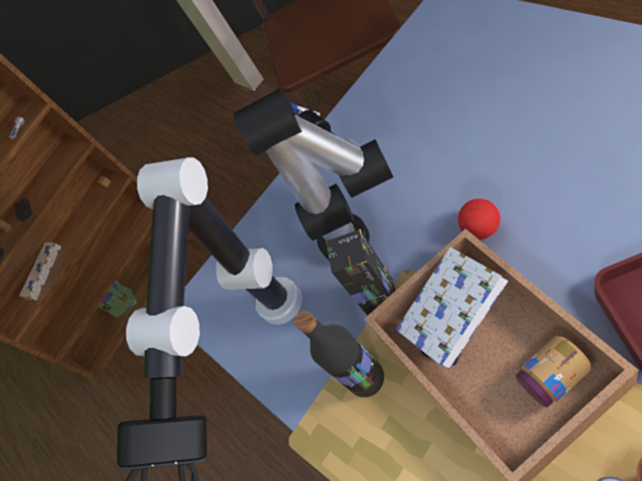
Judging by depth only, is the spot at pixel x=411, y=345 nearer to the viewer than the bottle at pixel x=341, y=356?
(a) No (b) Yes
a
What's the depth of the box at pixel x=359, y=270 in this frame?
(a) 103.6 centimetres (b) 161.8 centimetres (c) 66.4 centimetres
a
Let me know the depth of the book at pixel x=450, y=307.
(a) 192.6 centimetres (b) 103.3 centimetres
b
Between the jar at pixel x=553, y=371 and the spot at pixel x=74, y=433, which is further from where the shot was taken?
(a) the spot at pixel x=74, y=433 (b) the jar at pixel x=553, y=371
a
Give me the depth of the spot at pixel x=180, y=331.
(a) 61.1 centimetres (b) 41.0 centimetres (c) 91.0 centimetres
c
